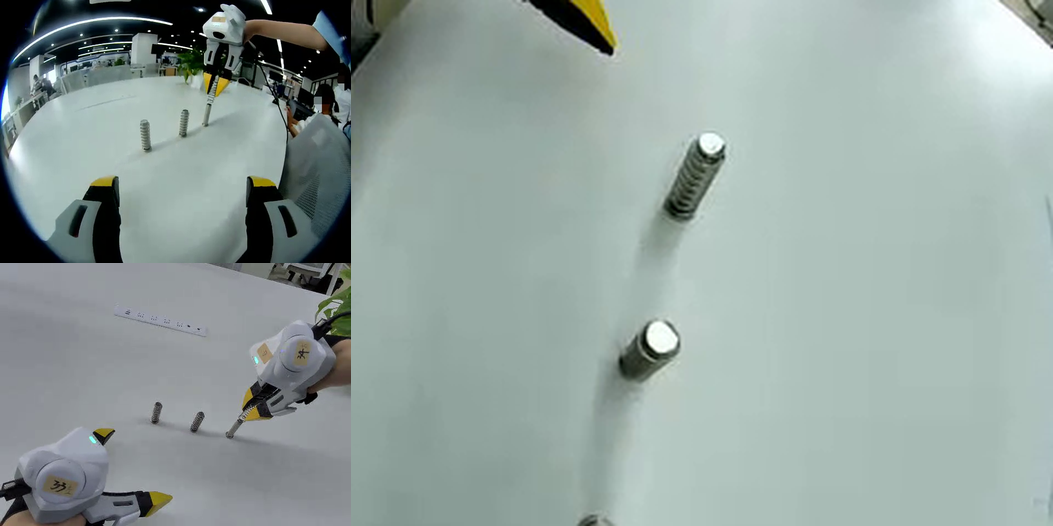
> What depth does the camera see the spot at (504, 147) at? Roughly is fine.
About 23 centimeters.
> How far is the spot at (525, 308) from me, looking through this camera? Roughly is fine.
Its depth is about 21 centimeters.
> What's the depth to the spot at (498, 127)? Roughly is fine.
The depth is 24 centimeters.
> Let me know whether the spot at (423, 174) is farther from the camera than 10 centimeters. Write 1 for yes and 0 for no.
1
